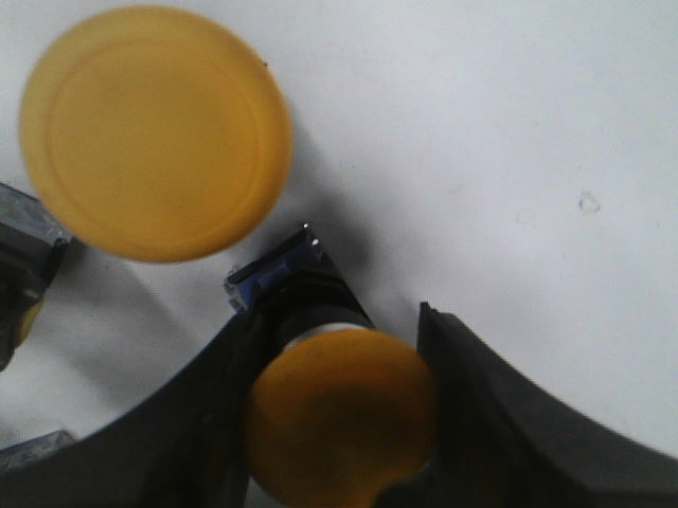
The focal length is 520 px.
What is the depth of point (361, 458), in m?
0.095
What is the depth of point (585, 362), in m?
0.199
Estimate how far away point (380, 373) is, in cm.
9.4
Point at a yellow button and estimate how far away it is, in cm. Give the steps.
Location: (156, 132)
Opposite edges: (20, 133), (290, 133)
Span in pixels = 290 − 20 = 270 px
True span ≈ 3.7 cm
Distance = focal length × true span ÷ span in pixels = 520 × 3.7 ÷ 270 = 7.1 cm
